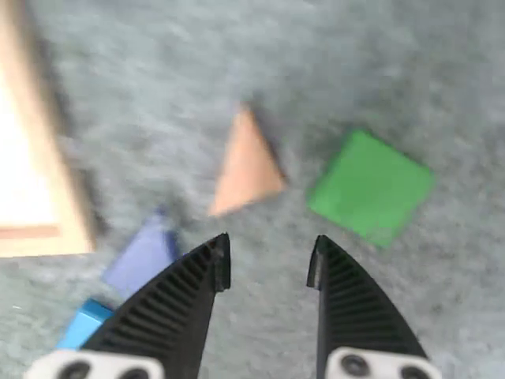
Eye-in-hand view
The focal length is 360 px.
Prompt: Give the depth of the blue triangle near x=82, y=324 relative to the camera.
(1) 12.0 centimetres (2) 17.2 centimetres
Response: 2

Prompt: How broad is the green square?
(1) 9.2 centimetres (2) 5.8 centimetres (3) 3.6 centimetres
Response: 3

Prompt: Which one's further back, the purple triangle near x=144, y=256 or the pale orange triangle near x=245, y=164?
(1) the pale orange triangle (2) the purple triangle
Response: 2

